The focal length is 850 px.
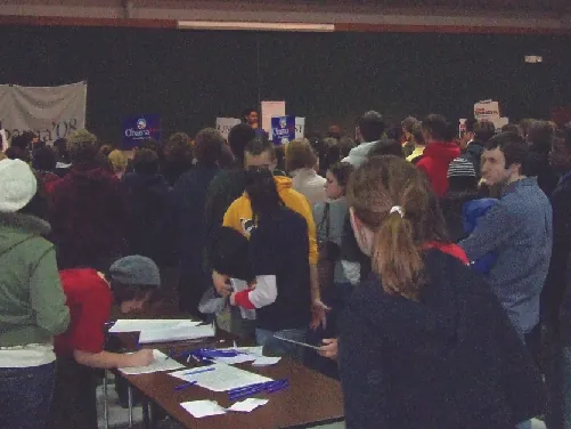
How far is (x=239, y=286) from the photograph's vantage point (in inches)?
146

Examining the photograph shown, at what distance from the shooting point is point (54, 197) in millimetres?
4256

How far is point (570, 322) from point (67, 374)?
1.72 m

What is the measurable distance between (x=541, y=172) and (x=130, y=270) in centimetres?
236

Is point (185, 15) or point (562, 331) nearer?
point (562, 331)

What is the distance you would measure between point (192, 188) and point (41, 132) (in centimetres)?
714

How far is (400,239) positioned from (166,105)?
10983 millimetres

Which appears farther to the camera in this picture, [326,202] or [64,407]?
[326,202]

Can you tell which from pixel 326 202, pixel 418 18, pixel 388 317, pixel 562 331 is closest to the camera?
pixel 388 317

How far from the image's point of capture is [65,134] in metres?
11.6

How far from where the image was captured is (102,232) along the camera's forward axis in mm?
4065

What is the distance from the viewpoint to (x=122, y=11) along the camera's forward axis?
12.3 m

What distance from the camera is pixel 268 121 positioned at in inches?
389

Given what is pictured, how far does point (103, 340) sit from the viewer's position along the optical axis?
3103 mm

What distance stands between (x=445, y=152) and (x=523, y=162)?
1.63 metres

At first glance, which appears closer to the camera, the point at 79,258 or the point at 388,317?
the point at 388,317

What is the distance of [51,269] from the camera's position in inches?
110

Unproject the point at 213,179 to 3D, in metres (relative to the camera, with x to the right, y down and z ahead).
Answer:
(-0.37, -0.18, 4.42)

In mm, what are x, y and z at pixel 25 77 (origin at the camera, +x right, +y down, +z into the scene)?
(-3493, -1848, 11619)

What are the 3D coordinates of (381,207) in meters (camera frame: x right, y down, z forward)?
(0.20, -0.02, 1.75)

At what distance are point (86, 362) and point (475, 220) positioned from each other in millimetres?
1592

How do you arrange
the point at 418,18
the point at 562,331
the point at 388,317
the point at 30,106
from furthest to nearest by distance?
the point at 418,18 > the point at 30,106 > the point at 562,331 > the point at 388,317

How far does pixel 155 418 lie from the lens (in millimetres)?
3581
